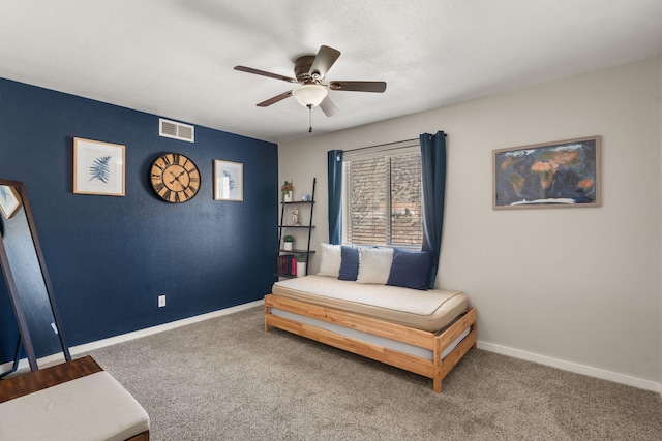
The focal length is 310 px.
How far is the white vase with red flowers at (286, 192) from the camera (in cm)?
480.1
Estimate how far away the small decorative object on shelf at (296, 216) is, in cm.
481.6
